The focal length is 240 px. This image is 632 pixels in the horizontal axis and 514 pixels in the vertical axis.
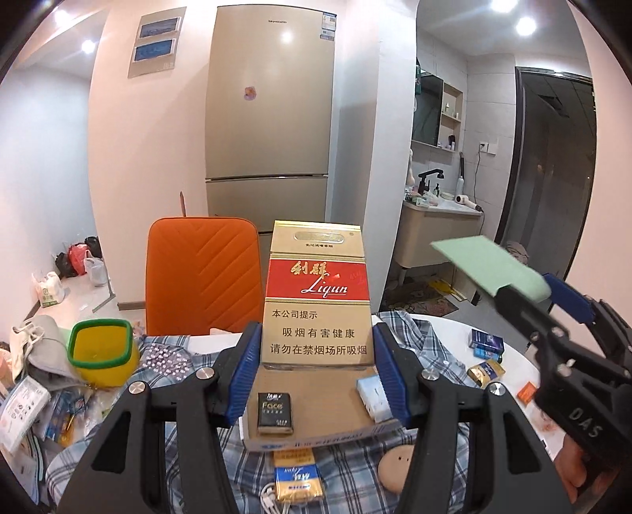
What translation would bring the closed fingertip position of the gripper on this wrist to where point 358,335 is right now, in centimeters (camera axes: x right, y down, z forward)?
(2.2, 0.1, -1.6)

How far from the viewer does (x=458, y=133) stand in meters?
1.59

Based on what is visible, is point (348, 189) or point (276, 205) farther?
point (348, 189)

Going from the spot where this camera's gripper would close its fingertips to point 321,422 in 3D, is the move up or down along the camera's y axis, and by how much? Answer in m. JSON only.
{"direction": "down", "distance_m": 0.201}

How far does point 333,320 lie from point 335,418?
28.6 cm

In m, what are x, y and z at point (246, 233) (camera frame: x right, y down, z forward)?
(-0.173, -0.077, 0.598)

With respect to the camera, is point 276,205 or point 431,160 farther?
point 431,160

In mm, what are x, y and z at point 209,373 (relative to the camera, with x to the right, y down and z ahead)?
(-38, 40, 76)

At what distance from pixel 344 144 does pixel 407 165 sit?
0.42m

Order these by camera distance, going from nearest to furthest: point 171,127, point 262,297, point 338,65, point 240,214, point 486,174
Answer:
point 262,297, point 240,214, point 171,127, point 338,65, point 486,174

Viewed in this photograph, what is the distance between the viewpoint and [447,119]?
59.92 inches

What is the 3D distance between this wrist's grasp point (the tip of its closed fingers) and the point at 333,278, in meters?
0.03

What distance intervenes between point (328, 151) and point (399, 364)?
1.02 m

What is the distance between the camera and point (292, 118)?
33.42 inches

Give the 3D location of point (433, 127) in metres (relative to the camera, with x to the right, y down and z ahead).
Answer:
(0.910, -1.048, 1.486)

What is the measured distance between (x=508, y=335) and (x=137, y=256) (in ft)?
9.50

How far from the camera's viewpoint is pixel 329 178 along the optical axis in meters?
1.56

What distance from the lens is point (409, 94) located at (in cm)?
98.1

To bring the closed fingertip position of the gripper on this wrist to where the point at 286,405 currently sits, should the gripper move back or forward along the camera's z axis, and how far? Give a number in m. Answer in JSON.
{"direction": "forward", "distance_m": 0.178}

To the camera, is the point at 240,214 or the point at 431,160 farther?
the point at 431,160

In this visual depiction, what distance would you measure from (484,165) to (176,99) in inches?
90.14

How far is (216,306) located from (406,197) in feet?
4.03

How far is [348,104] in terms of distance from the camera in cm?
123.4

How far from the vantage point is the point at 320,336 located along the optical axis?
0.11 m

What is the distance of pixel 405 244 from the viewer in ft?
4.80

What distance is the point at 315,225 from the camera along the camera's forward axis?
0.502ft

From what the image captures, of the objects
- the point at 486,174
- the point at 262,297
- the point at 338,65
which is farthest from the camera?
the point at 486,174
